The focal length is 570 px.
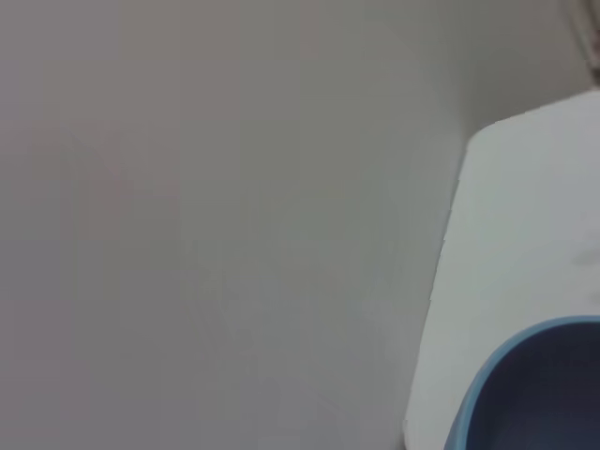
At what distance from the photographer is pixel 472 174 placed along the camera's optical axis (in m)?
0.628

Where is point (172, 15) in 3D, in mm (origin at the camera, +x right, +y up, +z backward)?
(-75, 130, -353)

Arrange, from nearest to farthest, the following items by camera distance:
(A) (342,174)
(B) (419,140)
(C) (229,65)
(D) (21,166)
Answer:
(D) (21,166), (C) (229,65), (A) (342,174), (B) (419,140)

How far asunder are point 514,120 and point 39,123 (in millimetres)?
533

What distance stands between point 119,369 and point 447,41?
548 mm

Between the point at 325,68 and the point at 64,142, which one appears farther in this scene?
the point at 325,68

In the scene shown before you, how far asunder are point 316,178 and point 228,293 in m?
0.130

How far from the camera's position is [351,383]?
42.3 centimetres

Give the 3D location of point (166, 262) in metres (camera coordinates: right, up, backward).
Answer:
(-0.072, -0.020, -0.322)

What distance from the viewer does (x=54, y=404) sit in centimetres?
26.4

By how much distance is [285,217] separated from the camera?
0.404 meters

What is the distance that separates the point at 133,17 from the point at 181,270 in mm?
148

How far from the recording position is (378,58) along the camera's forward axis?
1.778 feet

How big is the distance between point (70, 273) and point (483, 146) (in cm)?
50.7

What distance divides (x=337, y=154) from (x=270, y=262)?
127 mm

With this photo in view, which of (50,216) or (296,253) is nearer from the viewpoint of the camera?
(50,216)

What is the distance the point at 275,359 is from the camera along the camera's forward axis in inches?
14.61

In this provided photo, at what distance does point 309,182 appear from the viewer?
431 millimetres

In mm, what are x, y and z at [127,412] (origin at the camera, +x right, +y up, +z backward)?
(-84, -93, -289)

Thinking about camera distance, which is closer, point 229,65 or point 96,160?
point 96,160

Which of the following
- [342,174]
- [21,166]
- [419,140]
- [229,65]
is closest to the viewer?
[21,166]

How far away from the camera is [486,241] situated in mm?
545

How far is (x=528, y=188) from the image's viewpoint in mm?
559
